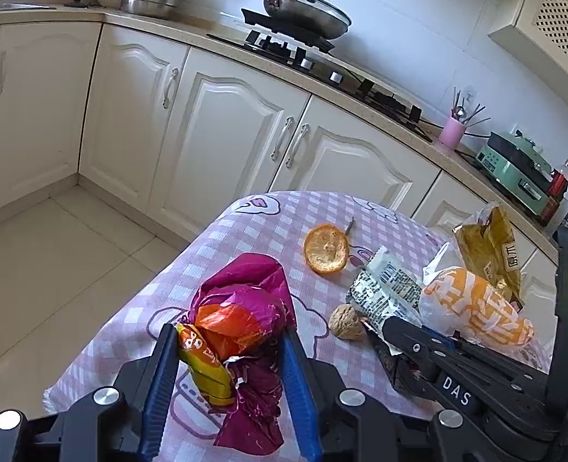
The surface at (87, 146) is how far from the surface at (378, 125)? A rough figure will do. 1091 millimeters.
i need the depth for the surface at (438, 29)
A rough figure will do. 1099 millimeters.
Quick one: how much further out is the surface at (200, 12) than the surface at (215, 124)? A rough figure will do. 345 millimeters.
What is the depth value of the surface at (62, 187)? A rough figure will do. 1183 millimeters.
